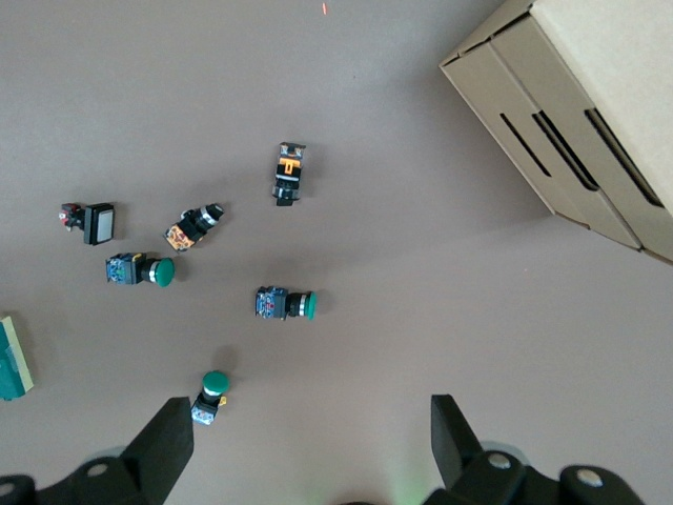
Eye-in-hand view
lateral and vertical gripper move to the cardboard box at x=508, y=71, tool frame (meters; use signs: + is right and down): 0.147, -0.186
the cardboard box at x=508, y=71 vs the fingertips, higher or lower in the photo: higher
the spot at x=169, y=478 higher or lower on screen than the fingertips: lower
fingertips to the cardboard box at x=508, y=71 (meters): 0.298
